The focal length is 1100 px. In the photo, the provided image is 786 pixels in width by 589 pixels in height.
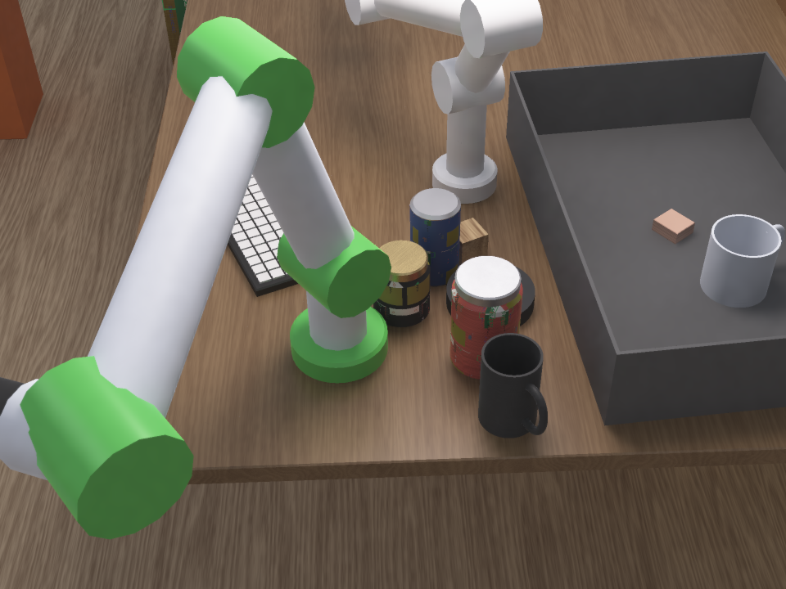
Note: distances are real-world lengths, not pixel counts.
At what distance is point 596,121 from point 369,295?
62.4 centimetres

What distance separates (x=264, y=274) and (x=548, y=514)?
31.17 inches

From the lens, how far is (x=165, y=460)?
2.599 ft

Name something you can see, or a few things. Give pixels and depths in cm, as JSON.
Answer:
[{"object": "block", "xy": [472, 240], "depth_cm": 149.1}]

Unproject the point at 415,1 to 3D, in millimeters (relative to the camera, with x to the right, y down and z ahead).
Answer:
(30, -389, 1458)

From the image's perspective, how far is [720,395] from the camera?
4.222 feet

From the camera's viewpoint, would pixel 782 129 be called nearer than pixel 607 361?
No

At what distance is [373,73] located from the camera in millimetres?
1885

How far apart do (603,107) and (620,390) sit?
611mm

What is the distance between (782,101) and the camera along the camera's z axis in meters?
1.64

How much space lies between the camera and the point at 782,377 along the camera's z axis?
1.28 metres

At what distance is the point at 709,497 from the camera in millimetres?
1996

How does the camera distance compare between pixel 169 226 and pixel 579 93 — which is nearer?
pixel 169 226

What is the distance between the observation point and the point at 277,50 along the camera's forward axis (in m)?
1.03

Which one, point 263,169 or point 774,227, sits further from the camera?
point 774,227

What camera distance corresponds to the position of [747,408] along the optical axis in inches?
51.54

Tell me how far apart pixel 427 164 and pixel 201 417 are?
58.0 centimetres

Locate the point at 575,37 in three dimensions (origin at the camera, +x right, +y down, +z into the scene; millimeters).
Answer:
(325, -460, 1964)
